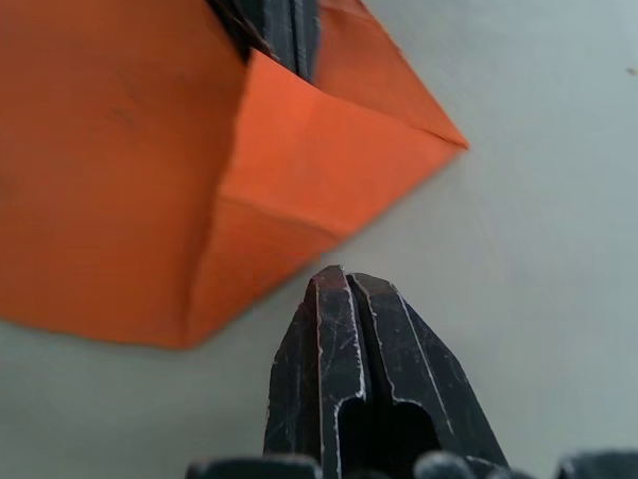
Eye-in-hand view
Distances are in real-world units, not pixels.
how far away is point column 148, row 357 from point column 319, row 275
42 millimetres

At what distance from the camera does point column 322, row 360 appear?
63 millimetres

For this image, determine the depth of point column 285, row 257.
98 millimetres

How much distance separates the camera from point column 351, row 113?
112 millimetres

